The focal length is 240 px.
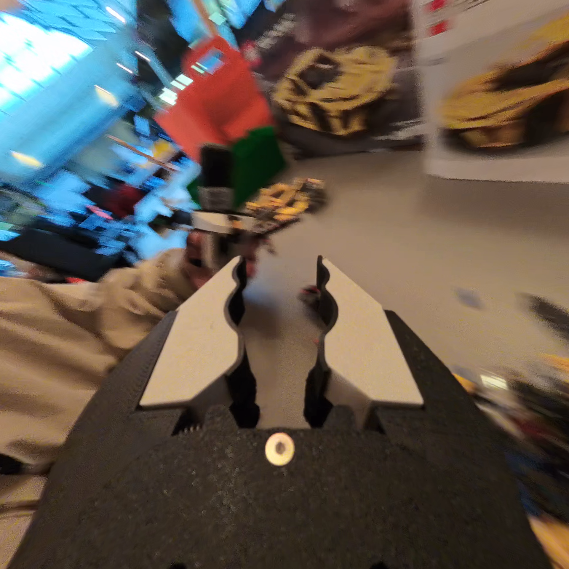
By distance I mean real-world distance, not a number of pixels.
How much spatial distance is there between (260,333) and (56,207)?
255.67 inches

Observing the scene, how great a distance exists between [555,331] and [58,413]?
0.482 meters

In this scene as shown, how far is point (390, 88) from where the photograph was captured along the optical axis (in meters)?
0.375

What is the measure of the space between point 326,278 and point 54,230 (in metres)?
4.076

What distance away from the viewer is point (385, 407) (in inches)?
2.42

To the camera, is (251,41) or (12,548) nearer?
(12,548)

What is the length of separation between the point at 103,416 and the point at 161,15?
722.2 cm

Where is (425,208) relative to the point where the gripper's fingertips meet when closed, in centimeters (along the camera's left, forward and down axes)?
(-18.4, 15.9, -8.4)

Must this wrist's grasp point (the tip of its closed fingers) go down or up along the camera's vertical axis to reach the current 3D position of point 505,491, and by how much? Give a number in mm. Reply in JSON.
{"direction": "down", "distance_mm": 56}

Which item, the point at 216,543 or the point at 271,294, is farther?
the point at 271,294

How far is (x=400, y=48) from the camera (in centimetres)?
33.1

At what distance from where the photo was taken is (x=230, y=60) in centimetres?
69.7

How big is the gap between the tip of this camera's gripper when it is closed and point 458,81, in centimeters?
28.3

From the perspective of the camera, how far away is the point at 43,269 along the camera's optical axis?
8.014 ft

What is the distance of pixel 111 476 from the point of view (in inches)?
1.93

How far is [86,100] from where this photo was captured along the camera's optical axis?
4522 millimetres

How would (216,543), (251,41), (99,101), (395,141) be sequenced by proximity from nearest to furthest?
(216,543) < (395,141) < (251,41) < (99,101)

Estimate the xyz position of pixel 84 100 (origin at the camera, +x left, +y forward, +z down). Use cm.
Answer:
(378.0, 451.4, -347.2)

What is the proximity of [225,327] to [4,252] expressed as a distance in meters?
1.404

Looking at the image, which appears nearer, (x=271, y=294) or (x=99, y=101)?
(x=271, y=294)

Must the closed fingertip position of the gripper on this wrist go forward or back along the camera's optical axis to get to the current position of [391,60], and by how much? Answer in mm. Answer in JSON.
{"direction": "forward", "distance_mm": 195}

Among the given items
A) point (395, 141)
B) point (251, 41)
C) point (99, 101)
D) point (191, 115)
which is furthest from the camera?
point (99, 101)

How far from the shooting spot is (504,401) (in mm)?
158

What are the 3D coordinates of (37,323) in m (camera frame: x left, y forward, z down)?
(0.347, 0.336, 0.055)

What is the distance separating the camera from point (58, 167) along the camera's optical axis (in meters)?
4.696

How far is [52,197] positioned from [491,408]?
684.9cm

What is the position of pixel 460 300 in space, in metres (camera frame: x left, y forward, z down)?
(-0.161, 0.218, 0.015)
